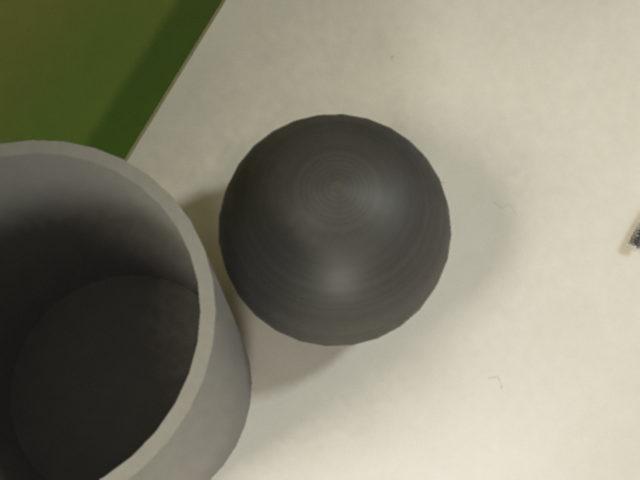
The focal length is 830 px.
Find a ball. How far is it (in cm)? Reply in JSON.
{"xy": [334, 230], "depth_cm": 20.6}
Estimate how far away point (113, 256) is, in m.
0.245
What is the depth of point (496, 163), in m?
0.282
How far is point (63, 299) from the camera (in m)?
0.262
